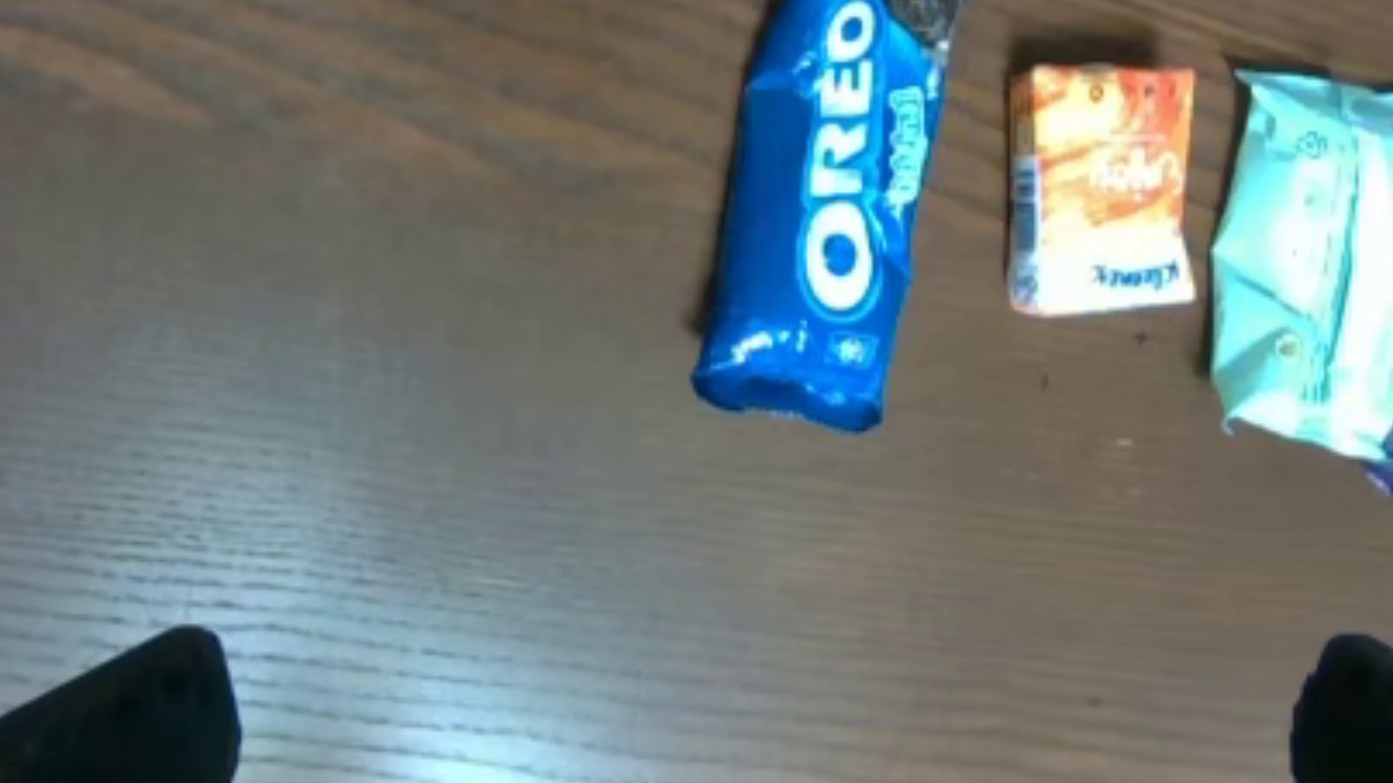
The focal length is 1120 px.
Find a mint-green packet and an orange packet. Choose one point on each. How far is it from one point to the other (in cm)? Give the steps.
Mint-green packet: pixel (1315, 250), depth ≈ 36.0 cm
Orange packet: pixel (1101, 119), depth ≈ 33.1 cm
Gap in the image plane ≈ 8.7 cm
Depth gap = 36.0 − 33.1 = 2.9 cm
Distance = √(gap in the image plane² + depth gap²) = √(8.7² + 2.9²) = 9.2 cm
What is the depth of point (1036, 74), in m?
0.332
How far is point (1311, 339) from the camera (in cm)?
36.2
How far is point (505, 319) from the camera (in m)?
0.316
